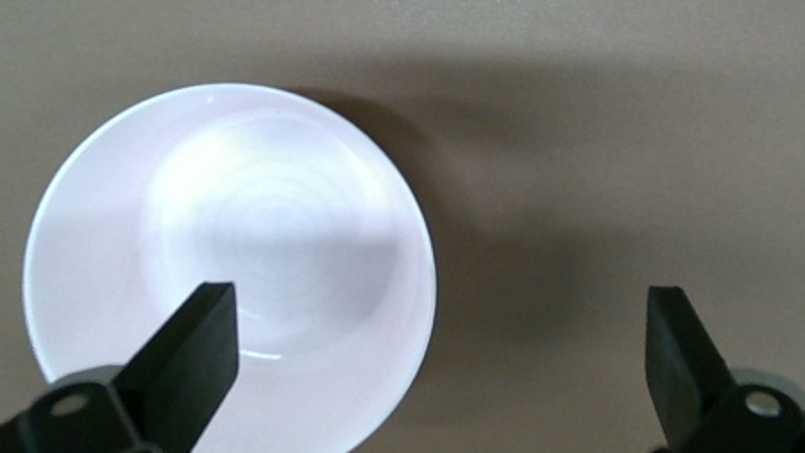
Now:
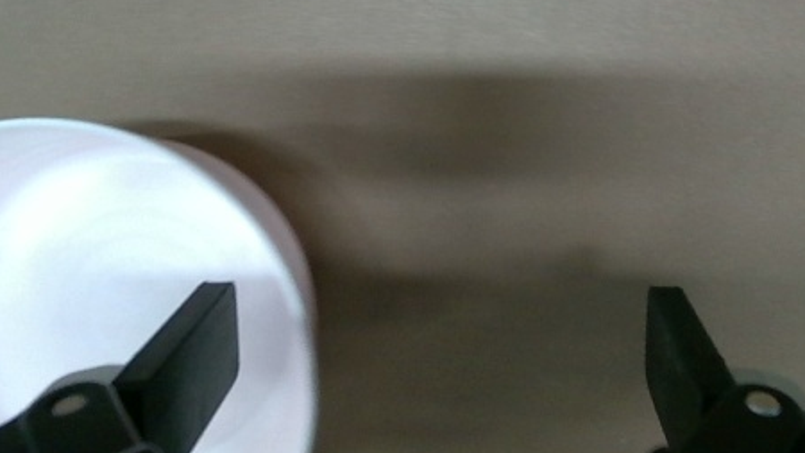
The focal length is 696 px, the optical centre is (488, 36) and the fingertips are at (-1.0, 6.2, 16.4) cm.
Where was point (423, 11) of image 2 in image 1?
[508, 10]
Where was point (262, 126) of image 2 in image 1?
[380, 96]
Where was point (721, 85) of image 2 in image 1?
[742, 78]
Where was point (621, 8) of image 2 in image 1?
[666, 14]
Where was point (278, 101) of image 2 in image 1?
[392, 77]
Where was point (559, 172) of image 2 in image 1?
[611, 144]
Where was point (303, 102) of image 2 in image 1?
[411, 80]
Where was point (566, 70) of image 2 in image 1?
[620, 62]
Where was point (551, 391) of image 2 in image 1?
[599, 324]
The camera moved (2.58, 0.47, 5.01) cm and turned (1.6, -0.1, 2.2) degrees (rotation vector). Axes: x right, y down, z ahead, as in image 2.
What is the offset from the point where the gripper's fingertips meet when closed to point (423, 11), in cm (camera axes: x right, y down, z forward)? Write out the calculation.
Same point in image 1: (508, 10)
Lens distortion: small
With the camera's turn undone = (508, 10) rotated by (-1.6, 0.1, -2.2) degrees = (509, 29)
Shift in x = 509 − 423 = 86 px
Pixels from centre = 509 − 488 = 21 px
Depth = (focal length × move right − pixels from centre × move ahead) / shift = (696 × 2.58 − 21 × 5.01) / 86 = (1795.68 − 105.21) / 86 = 1690.47 / 86 = 19.7 cm
Right of the camera = (x − centre x) × depth / focal length = (423 − 488) × 19.7 / 696 = -1.8 cm
Down from the camera = (y − centre y) × depth / focal length = (11 − 36) × 19.7 / 696 = -0.7 cm
From the fingertips = (right, down, depth) − fingertips = (-1.8, -0.7, 19.7) − (-1.0, 6.2, 16.4) = (-0.8, -6.9, 3.3) cm
Between the fingers? no
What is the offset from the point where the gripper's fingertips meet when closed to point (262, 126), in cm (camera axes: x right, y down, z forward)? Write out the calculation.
Same point in image 1: (380, 96)
Lens distortion: small
With the camera's turn undone = (380, 96) rotated by (-1.6, 0.1, -2.2) degrees = (384, 120)
Shift in x = 384 − 262 = 122 px
Pixels from centre = 384 − 488 = -104 px
Depth = (focal length × move right − pixels from centre × move ahead) / shift = (696 × 2.58 − (-104) × 5.01) / 122 = (1795.68 − (-521.04)) / 122 = 2316.72 / 122 = 19.0 cm
Right of the camera = (x − centre x) × depth / focal length = (262 − 488) × 19.0 / 696 = -6.2 cm
Down from the camera = (y − centre y) × depth / focal length = (126 − 36) × 19.0 / 696 = 2.5 cm
From the fingertips = (right, down, depth) − fingertips = (-6.2, 2.5, 19.0) − (-1.0, 6.2, 16.4) = (-5.2, -3.7, 2.6) cm
Between the fingers? no
